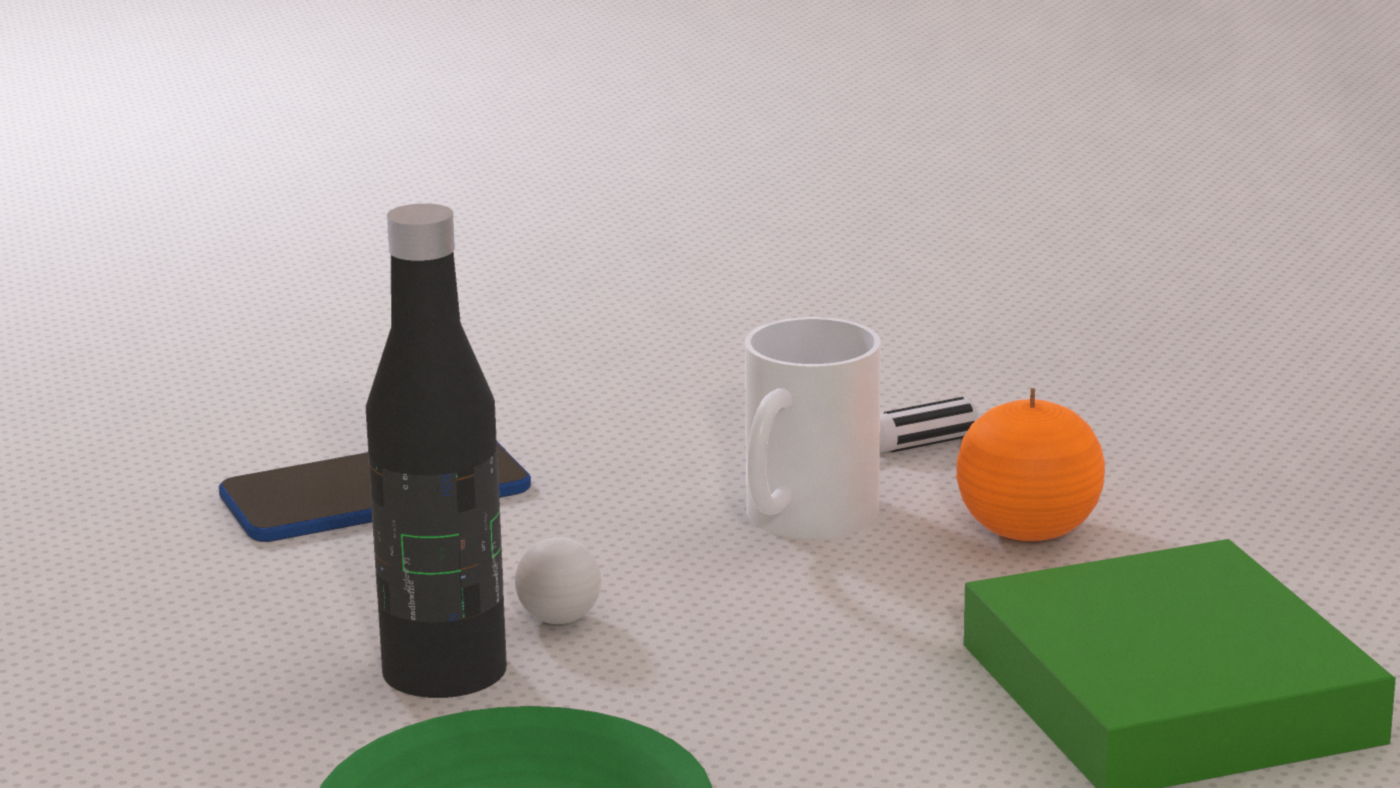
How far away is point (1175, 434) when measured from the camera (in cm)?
167.7

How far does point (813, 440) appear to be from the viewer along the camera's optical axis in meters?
1.534

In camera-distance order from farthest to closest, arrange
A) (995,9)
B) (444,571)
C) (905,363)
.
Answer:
(995,9) > (905,363) > (444,571)

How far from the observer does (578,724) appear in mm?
1335

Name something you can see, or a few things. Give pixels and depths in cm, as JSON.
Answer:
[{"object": "bottle", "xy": [434, 477], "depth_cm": 135.5}, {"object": "ball", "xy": [558, 580], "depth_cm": 144.3}]

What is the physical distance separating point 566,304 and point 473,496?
53.1 cm

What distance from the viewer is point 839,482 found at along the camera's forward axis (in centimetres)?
154.6

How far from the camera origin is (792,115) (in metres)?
2.260

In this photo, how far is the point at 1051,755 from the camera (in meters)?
1.338

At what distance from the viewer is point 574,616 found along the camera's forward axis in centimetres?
145.4

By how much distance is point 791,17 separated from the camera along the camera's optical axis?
2525 millimetres

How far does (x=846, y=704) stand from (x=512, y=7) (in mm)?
1298

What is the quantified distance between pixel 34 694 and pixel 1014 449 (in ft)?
1.645

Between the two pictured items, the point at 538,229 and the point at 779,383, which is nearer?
the point at 779,383

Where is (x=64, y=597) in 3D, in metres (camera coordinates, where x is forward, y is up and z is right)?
(1.504, -0.103, -0.323)

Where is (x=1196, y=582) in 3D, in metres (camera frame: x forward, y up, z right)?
(1.420, -0.090, 0.238)

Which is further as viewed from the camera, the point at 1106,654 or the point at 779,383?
the point at 779,383

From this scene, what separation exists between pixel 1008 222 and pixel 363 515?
0.618 m
